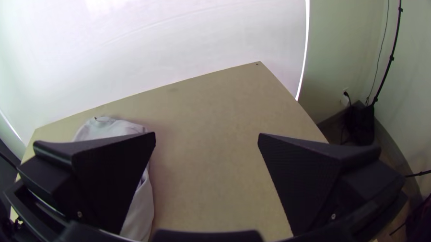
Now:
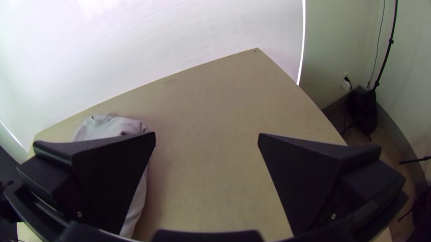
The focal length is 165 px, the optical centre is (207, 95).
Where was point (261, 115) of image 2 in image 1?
[259, 127]
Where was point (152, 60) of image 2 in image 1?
[157, 67]
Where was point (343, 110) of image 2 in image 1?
[340, 125]
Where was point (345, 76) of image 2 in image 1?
[345, 91]
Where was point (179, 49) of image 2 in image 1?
[184, 58]
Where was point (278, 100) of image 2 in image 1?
[277, 113]
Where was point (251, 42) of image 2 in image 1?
[254, 55]
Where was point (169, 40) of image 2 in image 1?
[175, 49]
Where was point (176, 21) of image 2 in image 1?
[183, 31]
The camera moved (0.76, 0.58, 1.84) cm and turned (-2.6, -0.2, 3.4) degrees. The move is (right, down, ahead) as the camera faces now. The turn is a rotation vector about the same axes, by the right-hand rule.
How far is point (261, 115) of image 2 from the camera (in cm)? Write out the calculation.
In image 1: (259, 127)
Lens distortion: small
With the camera's turn undone = (259, 127) rotated by (2.6, 0.2, -3.4) degrees = (261, 116)
Parallax in y = 116 - 115 = 1 px, too small to triangulate
Depth by eye ~ 33.1 cm
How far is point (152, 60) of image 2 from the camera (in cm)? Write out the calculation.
In image 1: (157, 67)
Lens distortion: small
With the camera's turn undone = (157, 67) rotated by (2.6, 0.2, -3.4) degrees = (155, 62)
Parallax in x = 155 - 152 = 3 px, too small to triangulate
Depth by eye ~ 51.7 cm
